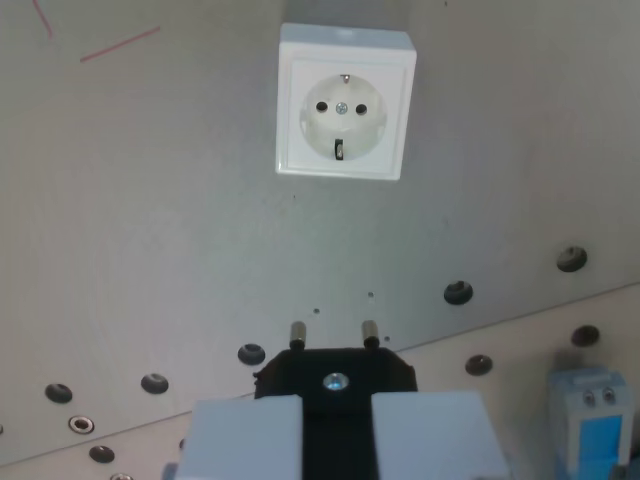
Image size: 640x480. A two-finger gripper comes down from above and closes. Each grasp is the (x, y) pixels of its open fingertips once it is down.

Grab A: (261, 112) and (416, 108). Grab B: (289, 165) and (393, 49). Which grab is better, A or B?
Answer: A

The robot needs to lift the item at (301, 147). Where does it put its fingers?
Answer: [[256, 93], [422, 103]]

